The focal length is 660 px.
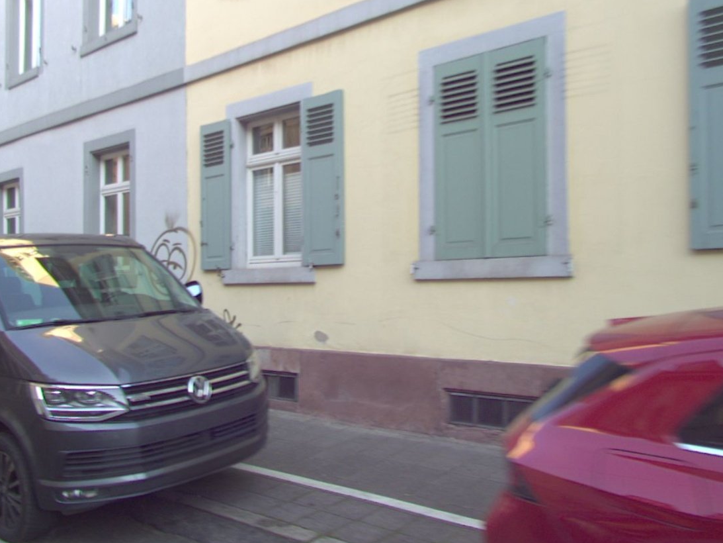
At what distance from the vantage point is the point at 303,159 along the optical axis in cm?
751

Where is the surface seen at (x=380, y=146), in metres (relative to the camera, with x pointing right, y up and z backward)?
(0.17, 1.21, -6.64)

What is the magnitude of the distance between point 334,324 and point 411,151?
1.89 metres

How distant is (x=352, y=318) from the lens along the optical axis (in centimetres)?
678

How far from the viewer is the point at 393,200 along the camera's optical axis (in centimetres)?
650

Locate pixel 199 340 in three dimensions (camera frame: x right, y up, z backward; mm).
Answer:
(-1090, -449, -4336)

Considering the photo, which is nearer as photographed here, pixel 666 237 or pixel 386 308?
pixel 666 237

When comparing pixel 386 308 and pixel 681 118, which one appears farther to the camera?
pixel 386 308

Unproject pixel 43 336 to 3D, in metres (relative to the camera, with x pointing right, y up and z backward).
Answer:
(-1.95, -0.38, -3.88)

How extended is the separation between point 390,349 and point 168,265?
7.59 ft

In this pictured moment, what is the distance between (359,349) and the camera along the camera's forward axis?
265 inches

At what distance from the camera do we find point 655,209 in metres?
5.13

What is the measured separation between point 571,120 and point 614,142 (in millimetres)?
377

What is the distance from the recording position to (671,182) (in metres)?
5.08

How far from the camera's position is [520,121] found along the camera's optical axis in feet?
18.9

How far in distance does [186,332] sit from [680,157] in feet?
12.3

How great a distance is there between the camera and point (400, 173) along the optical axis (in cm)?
646

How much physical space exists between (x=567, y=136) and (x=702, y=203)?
1.12m

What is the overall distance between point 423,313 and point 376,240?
0.89 metres

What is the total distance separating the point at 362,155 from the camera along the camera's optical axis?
22.2ft

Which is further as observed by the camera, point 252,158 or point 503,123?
point 252,158

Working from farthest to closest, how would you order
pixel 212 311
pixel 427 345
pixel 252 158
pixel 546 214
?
pixel 252 158
pixel 427 345
pixel 546 214
pixel 212 311

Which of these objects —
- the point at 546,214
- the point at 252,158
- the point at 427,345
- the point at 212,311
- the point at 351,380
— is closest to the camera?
the point at 212,311
